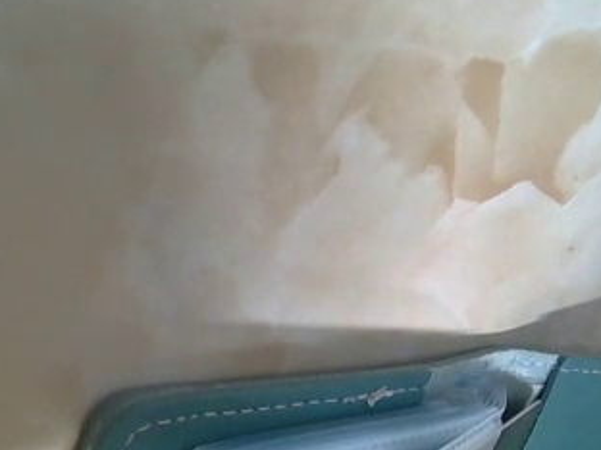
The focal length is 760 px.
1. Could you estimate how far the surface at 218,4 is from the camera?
2.9 inches
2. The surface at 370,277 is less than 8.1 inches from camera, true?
yep
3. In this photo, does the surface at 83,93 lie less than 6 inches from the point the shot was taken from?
yep
